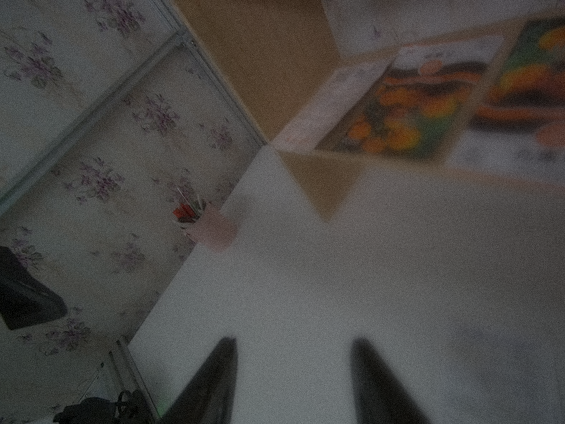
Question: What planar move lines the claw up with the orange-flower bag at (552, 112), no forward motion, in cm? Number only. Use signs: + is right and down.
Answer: +19.1, -7.1

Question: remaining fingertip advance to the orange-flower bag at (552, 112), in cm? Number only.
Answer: 12.7

